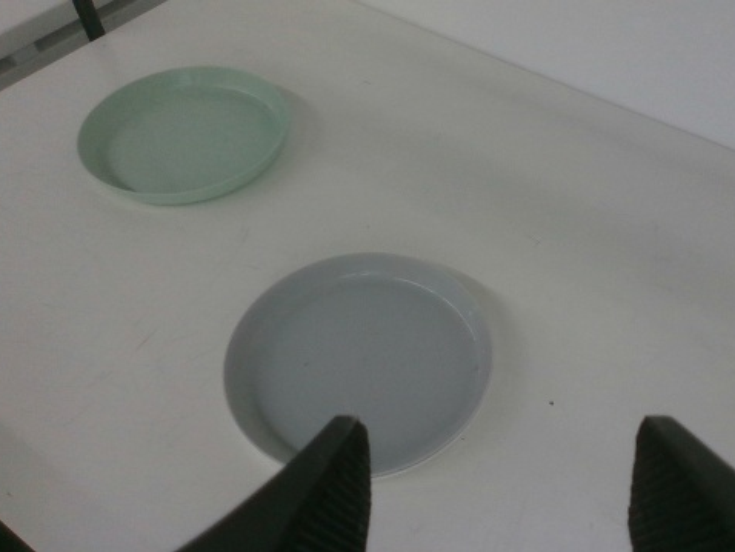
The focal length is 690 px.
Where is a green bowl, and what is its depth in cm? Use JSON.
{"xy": [185, 129], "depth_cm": 67.5}
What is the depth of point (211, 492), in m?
0.450
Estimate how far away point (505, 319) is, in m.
0.534
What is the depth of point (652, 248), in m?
0.576
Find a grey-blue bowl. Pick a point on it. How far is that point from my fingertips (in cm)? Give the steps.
Where the fingertips would meet: pixel (508, 461), depth ≈ 11.9 cm
Grey-blue bowl: pixel (359, 357), depth ≈ 50.5 cm
Forward = object depth − fingertip depth = 50.5 − 11.9 = 38.6 cm
Right of the fingertips ≈ -8.7 cm
Down from the fingertips ≈ 2.7 cm
Distance = √(forward² + right² + down²) = √(38.6² + (-8.7)² + 2.7²) = 39.7 cm
